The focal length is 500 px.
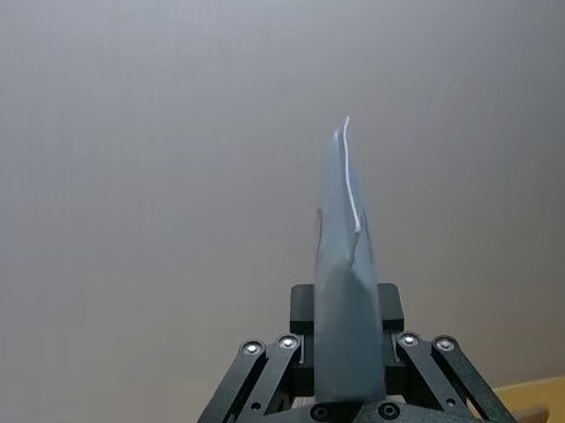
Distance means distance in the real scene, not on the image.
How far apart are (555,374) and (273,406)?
579 millimetres

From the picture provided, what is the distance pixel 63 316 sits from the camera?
40.9cm

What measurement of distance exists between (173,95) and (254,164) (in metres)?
0.089

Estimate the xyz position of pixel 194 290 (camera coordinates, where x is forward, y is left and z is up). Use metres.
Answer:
(0.439, 0.075, -0.068)

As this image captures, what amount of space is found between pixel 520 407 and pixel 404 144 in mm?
339

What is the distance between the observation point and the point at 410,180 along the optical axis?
0.494 meters

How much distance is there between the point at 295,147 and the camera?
1.490 feet

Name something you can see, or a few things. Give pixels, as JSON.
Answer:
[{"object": "tube", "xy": [344, 283]}]

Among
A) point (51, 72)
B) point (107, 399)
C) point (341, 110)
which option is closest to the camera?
point (51, 72)

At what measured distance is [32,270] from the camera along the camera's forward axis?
1.310 ft

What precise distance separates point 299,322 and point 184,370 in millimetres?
314

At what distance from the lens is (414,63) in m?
0.482

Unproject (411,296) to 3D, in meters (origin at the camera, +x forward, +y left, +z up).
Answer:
(0.507, -0.135, -0.089)

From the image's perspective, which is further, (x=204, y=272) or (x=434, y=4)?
(x=434, y=4)

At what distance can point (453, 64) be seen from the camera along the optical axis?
49.5cm

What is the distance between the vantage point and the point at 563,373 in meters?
0.588

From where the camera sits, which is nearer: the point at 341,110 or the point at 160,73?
the point at 160,73

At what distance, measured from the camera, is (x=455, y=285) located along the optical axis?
20.61 inches
